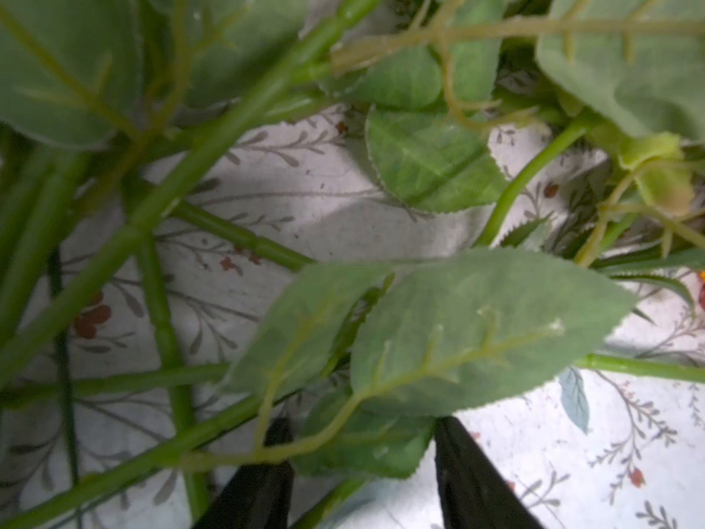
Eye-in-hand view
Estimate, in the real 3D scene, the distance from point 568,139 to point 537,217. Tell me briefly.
Best guess: 2.8 cm.
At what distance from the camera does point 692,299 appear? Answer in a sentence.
That's 12.0 cm.
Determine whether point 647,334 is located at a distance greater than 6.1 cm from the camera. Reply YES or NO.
YES
